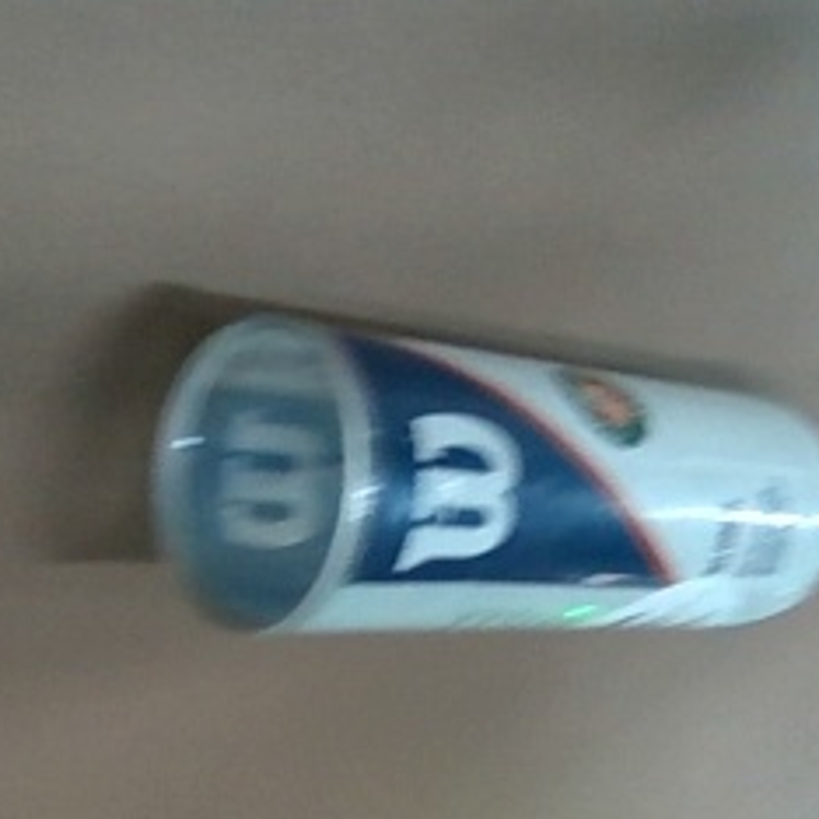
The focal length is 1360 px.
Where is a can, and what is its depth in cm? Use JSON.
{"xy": [351, 481], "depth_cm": 30.3}
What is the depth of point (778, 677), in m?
0.595
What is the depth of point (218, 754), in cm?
42.3
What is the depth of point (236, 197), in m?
0.323
